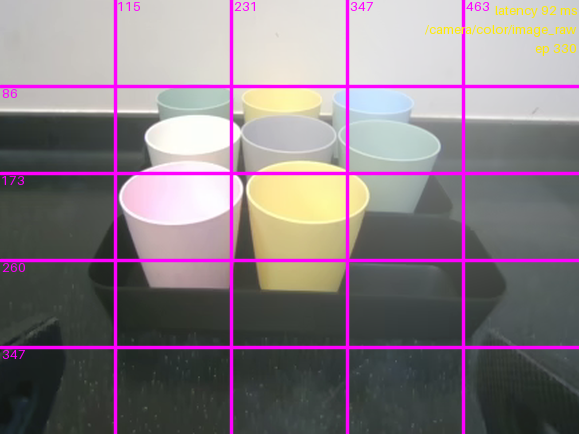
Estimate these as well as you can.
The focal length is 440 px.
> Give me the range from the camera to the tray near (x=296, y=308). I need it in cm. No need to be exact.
Roughly 28 cm.
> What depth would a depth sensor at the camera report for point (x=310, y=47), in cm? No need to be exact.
Roughly 50 cm.
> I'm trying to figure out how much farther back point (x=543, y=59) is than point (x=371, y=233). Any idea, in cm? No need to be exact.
Roughly 17 cm.
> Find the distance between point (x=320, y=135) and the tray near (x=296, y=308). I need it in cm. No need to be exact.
Roughly 18 cm.
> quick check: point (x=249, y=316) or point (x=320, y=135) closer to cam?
Point (x=249, y=316).
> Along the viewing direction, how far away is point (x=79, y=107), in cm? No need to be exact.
Roughly 52 cm.
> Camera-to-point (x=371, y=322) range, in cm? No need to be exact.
Roughly 29 cm.
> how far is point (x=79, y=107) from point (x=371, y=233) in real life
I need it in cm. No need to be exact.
Roughly 40 cm.
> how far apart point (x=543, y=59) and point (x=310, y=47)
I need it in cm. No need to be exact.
Roughly 26 cm.
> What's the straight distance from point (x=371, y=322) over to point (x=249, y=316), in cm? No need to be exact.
Roughly 8 cm.
